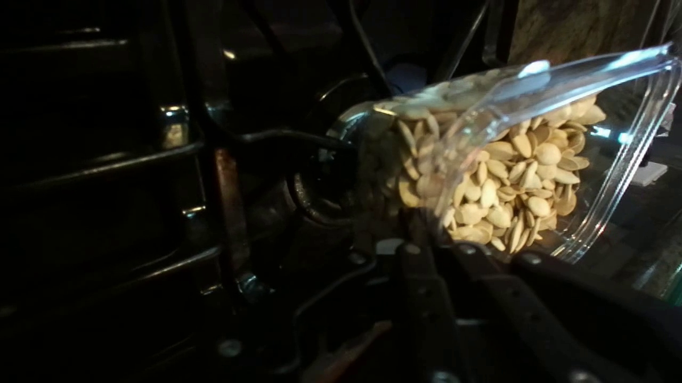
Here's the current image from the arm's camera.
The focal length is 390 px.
> Which is farther from the spot the photo was taken from, the seeds at pixel (x=511, y=186) or point (x=176, y=264)?
The seeds at pixel (x=511, y=186).
> please estimate depth for point (x=79, y=59)
It's 146 millimetres away.
> How far is the seeds at pixel (x=511, y=186) from point (x=128, y=41)?
My estimate is 197 millimetres.
> Work out how far point (x=582, y=55) is from the camera's viewpoint.
About 454 millimetres.
> From where this photo was taken, how far away is point (x=519, y=18)?
That's 348 millimetres.
> Depth estimate for point (x=525, y=255), please.
About 122 millimetres from the camera.
